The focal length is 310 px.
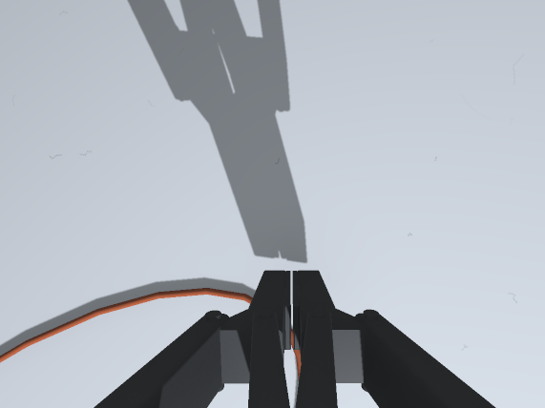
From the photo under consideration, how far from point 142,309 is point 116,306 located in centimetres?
1.2

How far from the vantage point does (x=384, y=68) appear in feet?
0.488

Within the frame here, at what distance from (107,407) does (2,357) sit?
16.0cm

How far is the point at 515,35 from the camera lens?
141 mm

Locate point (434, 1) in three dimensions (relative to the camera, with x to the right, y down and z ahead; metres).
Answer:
(0.079, -0.098, 0.147)

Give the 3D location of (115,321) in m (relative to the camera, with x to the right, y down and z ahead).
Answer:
(-0.080, 0.061, 0.161)

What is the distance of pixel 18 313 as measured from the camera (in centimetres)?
16.8

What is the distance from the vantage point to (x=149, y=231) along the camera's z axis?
0.528 feet

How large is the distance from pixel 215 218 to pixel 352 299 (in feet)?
0.256

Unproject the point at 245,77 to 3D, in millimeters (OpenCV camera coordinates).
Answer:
(-13, -64, 158)

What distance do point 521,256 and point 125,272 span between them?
0.628 ft

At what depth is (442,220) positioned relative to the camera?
0.461ft

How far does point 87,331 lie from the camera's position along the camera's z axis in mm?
162

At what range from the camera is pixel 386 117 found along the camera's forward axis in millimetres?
147

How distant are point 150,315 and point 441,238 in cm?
14.8

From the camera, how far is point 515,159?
0.138 metres

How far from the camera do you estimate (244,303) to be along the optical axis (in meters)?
0.152
